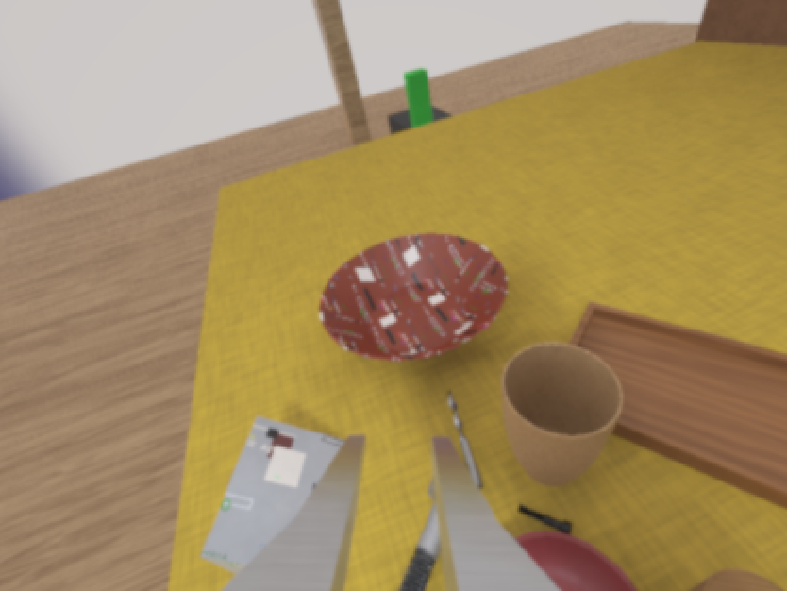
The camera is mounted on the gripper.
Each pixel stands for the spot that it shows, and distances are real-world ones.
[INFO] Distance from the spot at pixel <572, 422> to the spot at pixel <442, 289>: 204 millimetres
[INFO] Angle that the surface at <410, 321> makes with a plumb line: 90 degrees
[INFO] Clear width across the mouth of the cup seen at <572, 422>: 63 millimetres
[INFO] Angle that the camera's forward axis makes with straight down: 50 degrees
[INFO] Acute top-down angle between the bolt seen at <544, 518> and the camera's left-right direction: 28 degrees
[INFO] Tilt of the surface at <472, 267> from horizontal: 46 degrees
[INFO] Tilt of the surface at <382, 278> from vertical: 44 degrees
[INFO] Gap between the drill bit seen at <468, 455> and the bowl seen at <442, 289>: 36 millimetres
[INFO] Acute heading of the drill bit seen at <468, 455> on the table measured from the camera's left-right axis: 81 degrees
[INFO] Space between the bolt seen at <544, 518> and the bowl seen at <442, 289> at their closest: 119 millimetres
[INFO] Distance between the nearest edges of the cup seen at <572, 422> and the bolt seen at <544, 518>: 18 millimetres
